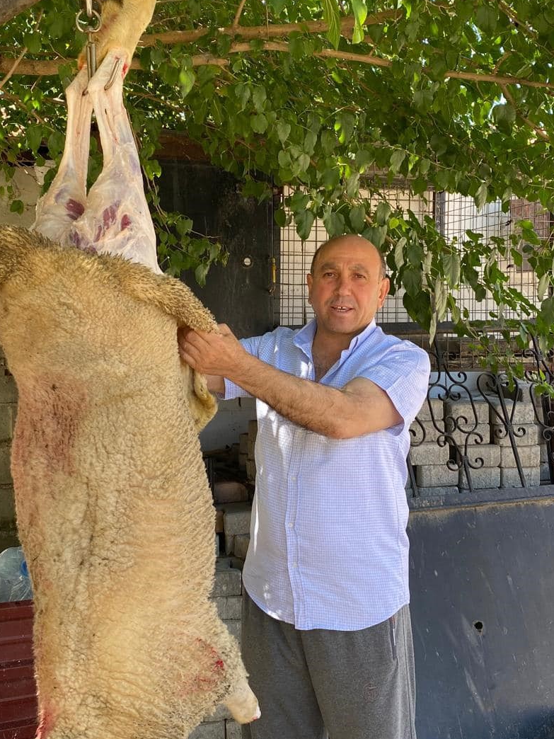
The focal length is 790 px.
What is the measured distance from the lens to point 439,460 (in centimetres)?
472

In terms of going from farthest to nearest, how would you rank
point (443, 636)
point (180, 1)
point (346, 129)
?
point (443, 636)
point (180, 1)
point (346, 129)

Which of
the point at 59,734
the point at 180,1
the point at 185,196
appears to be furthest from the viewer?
the point at 185,196

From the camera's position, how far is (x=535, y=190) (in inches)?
126

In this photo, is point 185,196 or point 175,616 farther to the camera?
point 185,196

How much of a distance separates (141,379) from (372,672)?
1517 millimetres

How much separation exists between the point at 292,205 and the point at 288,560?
50.9 inches

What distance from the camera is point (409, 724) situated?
2.83 m

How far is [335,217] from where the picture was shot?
281 cm

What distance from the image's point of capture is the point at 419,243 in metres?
3.04

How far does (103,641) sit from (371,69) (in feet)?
9.48

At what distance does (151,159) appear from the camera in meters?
4.39

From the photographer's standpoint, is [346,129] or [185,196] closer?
[346,129]

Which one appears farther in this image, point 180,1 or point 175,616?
point 180,1

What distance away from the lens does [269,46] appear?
290 cm

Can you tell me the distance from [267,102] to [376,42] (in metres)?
0.48

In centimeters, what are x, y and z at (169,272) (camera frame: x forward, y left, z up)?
(370, 51, 46)

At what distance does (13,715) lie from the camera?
385 cm

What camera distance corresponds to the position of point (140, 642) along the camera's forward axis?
5.34ft

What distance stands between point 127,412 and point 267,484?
1295 mm

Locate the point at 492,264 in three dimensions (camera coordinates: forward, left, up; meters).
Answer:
(3.47, -0.94, 0.46)

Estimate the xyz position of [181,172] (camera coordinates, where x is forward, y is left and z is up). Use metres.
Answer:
(5.31, 0.65, 1.35)

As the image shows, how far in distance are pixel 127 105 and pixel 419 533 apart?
2.75 m
